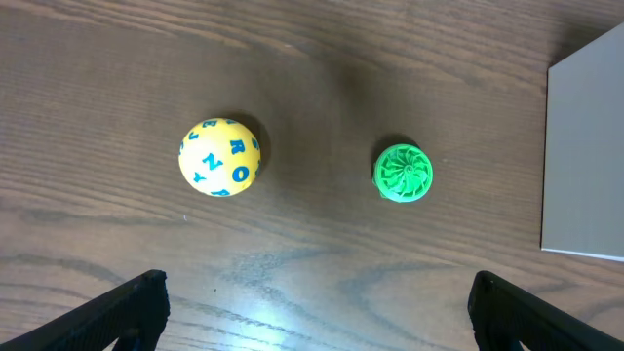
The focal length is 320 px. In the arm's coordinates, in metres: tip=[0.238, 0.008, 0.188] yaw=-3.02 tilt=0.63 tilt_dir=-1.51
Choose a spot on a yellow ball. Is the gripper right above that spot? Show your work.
Yellow ball: pixel (219, 157)
Spot straight below the gripper: (302, 248)
Error right in the image ≈ -0.064 m
Error up in the image ≈ 0.070 m
Image right, in the arm's axes = (cos(yaw), sin(yaw)) = (cos(-3.02), sin(-3.02)) = (-0.993, -0.121)
Image up, in the arm's axes = (-sin(yaw), cos(yaw)) = (0.121, -0.993)
Move = error right · image right + error up · image up = -0.064 · (-0.993, -0.121) + 0.070 · (0.121, -0.993) = (0.072, -0.062) m
Goal = tip + move = (0.238, 0.008) + (0.072, -0.062) = (0.310, -0.054) m
Distance to move = √(0.072² + (-0.062)²) = 0.095 m
Lined up (within 0.02 m)? 0.095 ≥ 0.02, so no
